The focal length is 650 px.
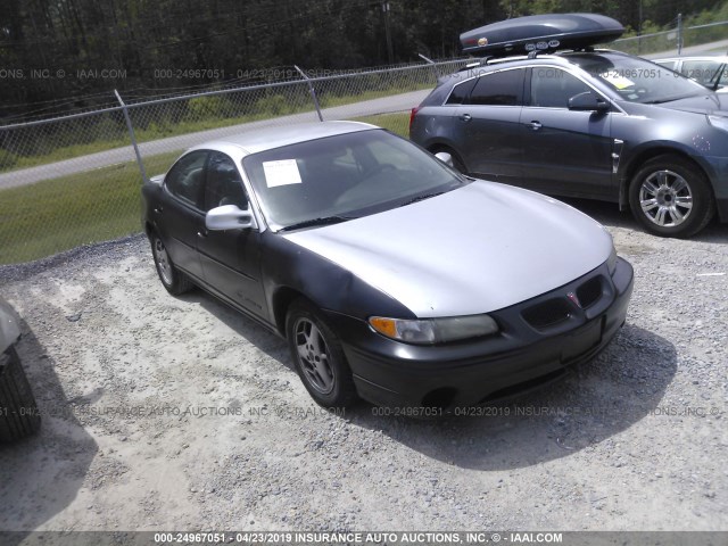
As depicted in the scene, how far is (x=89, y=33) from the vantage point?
36.0 m

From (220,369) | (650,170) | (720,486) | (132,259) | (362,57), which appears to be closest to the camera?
(720,486)

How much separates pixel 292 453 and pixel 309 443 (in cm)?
11

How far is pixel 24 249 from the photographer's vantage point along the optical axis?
947 cm

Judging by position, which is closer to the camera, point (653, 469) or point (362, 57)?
point (653, 469)

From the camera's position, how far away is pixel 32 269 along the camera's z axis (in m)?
7.48

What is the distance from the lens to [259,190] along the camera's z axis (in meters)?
4.30

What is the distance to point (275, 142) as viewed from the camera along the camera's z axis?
15.4ft

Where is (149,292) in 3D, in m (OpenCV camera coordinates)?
(-2.12, 0.20, 6.37)

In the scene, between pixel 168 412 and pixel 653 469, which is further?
pixel 168 412

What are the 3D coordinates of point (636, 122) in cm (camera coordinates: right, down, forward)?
(248, -137, 588)

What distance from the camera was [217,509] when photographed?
10.6 feet

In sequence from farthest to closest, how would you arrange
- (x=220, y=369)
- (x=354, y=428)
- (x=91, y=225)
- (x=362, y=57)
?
(x=362, y=57)
(x=91, y=225)
(x=220, y=369)
(x=354, y=428)

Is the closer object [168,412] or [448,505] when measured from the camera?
[448,505]

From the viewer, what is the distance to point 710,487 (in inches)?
112

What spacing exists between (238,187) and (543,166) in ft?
11.5

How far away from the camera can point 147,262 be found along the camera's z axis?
7.28 metres

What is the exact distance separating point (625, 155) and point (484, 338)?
11.9 ft

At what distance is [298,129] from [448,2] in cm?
4864

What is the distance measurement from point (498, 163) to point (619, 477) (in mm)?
4642

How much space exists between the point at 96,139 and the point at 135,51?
2539 cm

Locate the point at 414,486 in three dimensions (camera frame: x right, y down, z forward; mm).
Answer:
(247, 1041, 3150)

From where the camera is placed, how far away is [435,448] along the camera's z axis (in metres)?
3.40
